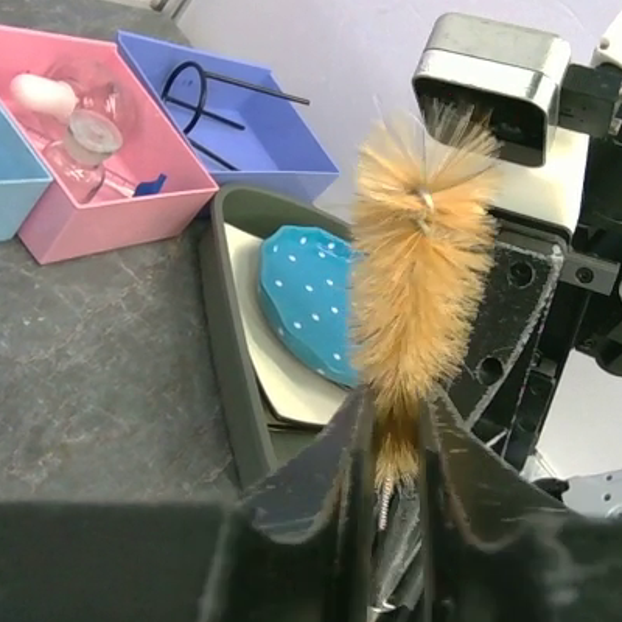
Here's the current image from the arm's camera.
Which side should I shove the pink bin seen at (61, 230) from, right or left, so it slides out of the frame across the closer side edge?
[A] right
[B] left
[A]
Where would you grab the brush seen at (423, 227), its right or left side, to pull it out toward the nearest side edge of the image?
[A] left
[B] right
[B]
